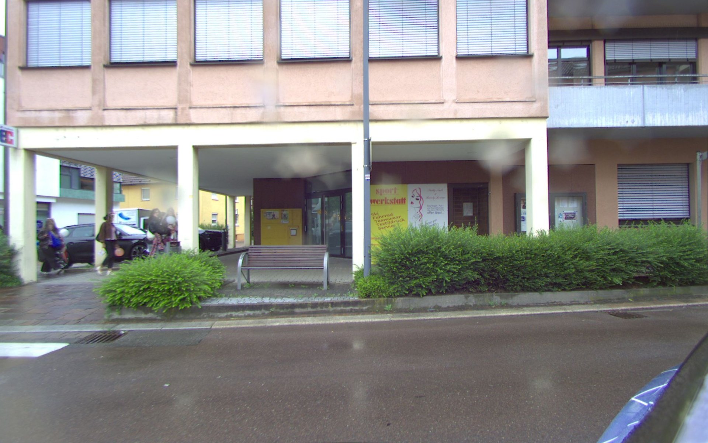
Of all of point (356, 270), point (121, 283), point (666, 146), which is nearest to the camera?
point (121, 283)

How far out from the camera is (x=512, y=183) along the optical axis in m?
10.7

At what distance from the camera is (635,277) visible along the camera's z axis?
281 inches

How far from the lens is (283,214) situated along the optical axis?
1419 cm

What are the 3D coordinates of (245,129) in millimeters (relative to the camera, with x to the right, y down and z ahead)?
(-2357, -1917, 8328)

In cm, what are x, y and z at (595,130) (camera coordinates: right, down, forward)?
(662, -225, 983)

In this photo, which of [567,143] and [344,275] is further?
[567,143]

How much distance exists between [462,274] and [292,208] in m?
8.82

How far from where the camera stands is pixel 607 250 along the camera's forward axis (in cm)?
698

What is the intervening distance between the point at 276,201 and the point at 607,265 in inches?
422

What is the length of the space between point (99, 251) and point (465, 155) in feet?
33.7

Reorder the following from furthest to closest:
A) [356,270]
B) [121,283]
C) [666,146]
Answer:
[666,146]
[356,270]
[121,283]

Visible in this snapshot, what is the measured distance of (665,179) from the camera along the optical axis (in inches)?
422

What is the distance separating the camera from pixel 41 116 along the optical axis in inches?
331

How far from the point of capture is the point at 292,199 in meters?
14.2

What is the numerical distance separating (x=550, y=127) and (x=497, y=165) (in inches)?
67.6

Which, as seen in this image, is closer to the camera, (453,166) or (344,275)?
(344,275)

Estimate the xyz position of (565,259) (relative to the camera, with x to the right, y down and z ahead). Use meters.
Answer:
(4.01, 0.76, 6.80)

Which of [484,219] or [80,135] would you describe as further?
[484,219]

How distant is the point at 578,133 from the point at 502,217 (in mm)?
2996

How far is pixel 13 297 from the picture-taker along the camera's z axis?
7159mm

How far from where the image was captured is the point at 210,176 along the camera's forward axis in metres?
14.1

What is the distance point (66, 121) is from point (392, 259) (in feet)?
26.3
